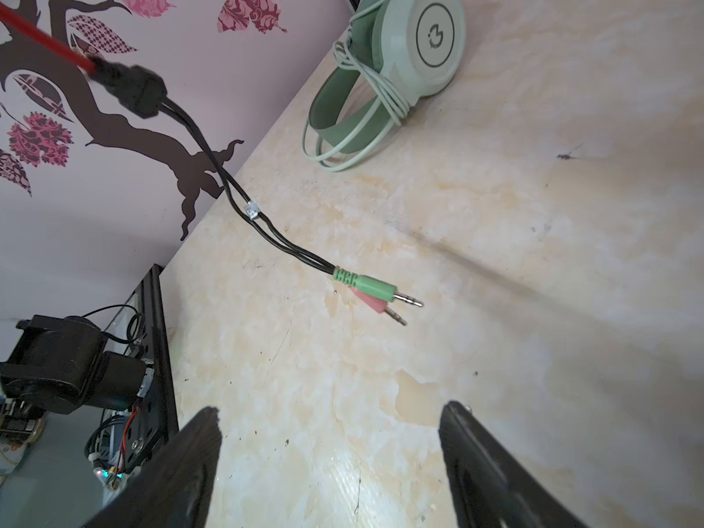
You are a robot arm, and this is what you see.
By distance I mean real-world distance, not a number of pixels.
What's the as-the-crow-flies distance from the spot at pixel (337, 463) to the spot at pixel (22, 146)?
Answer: Roughly 67.5 centimeters.
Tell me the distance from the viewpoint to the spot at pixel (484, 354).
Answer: That's 19.6 centimeters.
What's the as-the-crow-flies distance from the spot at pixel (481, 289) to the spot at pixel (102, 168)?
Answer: Just about 67.2 centimeters.
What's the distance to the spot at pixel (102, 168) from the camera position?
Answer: Depth: 52.2 centimeters.
